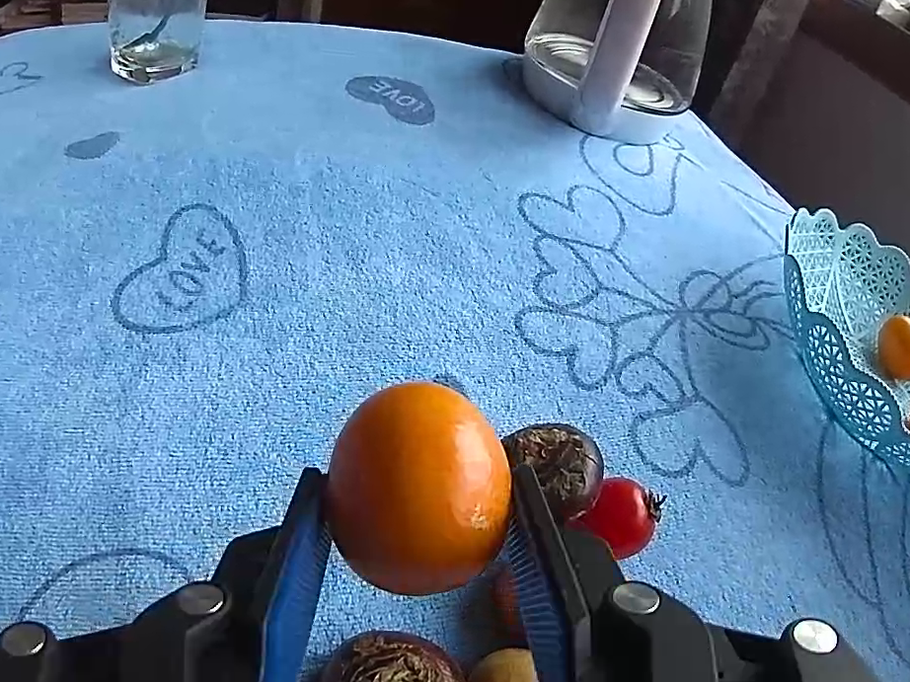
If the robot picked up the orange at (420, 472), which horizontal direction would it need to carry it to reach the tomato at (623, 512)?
right

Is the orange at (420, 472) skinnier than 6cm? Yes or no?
Yes.

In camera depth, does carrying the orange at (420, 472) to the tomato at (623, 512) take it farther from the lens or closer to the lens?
farther

